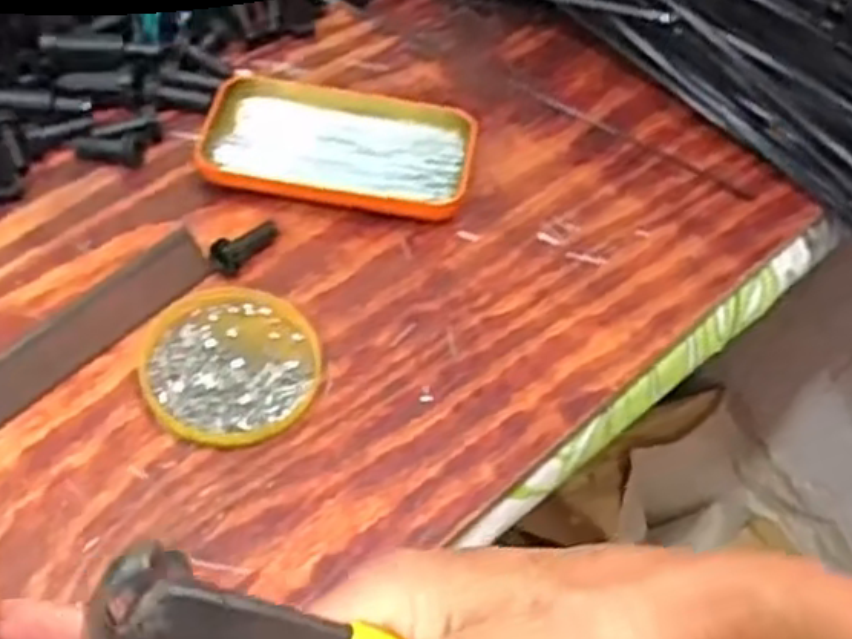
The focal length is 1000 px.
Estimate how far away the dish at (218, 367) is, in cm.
47.5
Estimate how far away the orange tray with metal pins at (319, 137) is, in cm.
54.9
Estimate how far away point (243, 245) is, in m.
0.503
